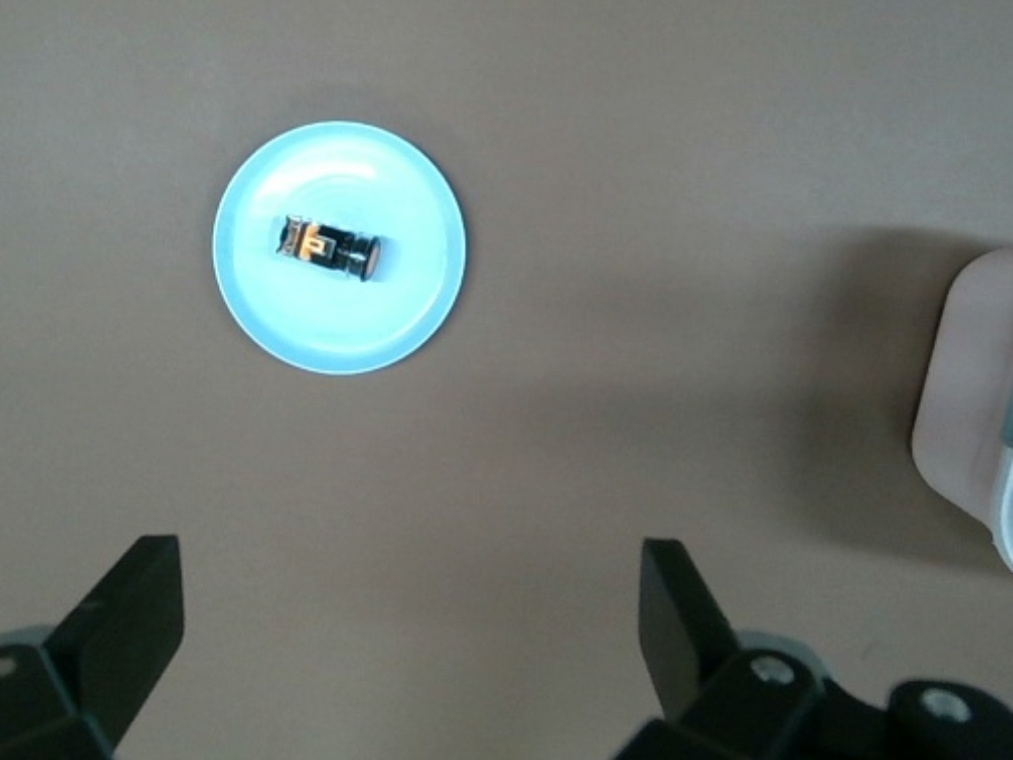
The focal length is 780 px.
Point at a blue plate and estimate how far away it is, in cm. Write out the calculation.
Location: (357, 178)
Opposite edges: (250, 158), (428, 336)
Apparent span = √((428 - 250)² + (336 - 158)²) = 252 px
Physical span ≈ 18.4 cm
Distance = focal length × physical span / apparent span = 780 × 18.4 / 252 = 57.0 cm
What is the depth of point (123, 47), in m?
0.574
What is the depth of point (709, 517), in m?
0.616
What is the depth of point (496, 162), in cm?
58.7
